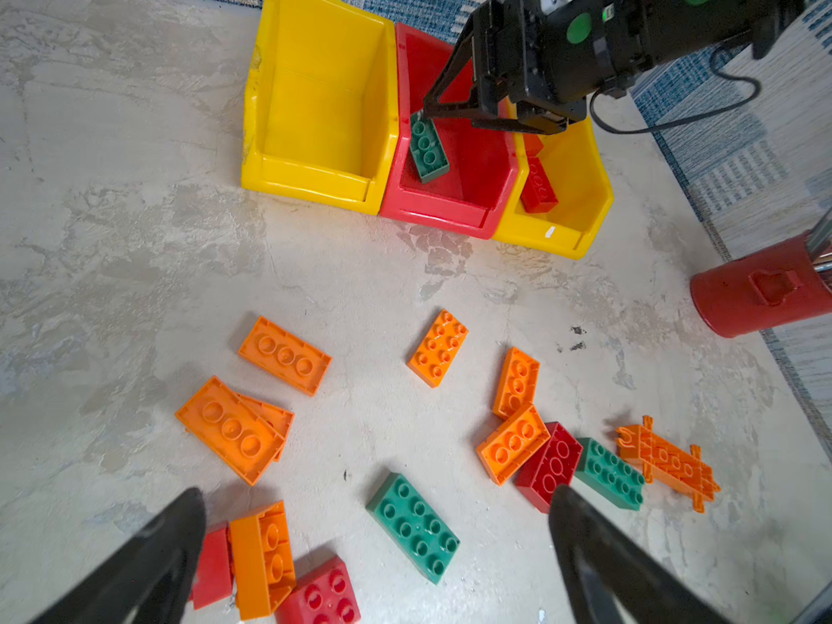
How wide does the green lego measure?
Around 3.4 centimetres, I'd say.
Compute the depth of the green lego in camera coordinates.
24.7 centimetres from the camera.
